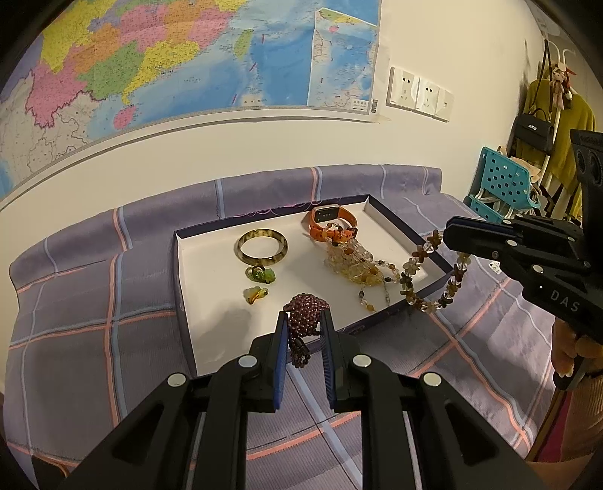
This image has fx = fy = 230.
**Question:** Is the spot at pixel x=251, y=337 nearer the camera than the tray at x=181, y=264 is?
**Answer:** Yes.

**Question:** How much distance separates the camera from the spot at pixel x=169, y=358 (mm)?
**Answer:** 170mm.

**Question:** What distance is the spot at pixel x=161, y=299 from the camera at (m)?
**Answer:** 0.214m.

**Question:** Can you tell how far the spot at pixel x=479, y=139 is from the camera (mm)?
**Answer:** 564mm.

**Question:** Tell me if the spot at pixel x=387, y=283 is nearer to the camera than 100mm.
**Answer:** No.

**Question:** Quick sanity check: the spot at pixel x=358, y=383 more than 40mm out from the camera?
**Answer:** Yes.

